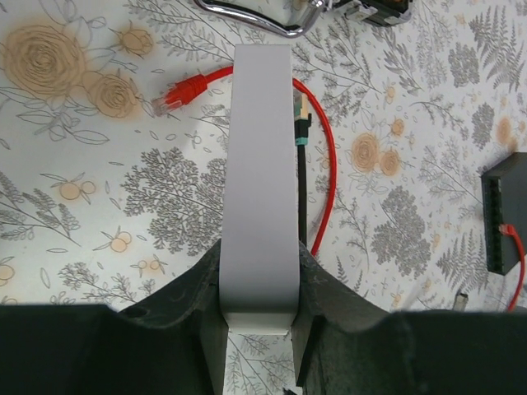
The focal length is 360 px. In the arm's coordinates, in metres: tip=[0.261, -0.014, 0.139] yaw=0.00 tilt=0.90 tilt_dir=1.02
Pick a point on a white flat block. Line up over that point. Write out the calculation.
White flat block: at (259, 148)
Spot straight below the gripper: (163, 206)
Error right in the image ≈ -0.013 m (measured parallel to the ground, though from here the point appears right of the landing spot)
Error up in the image ≈ 0.040 m
Image right, in the arm's axes = (cos(yaw), sin(yaw)) = (cos(0.00), sin(0.00)) = (1.000, 0.000)
Image up, in the arm's axes = (-sin(yaw), cos(yaw)) = (0.000, 1.000)
Move = error right × image right + error up × image up = -0.013 × (1.000, 0.000) + 0.040 × (0.000, 1.000) = (-0.013, 0.040) m
Goal = tip + move = (0.261, -0.014) + (-0.013, 0.040) = (0.248, 0.026) m
Distance to move = √((-0.013)² + 0.040²) = 0.042 m
Lined up before the move (within 0.02 m)? 0.042 ≥ 0.02, so no
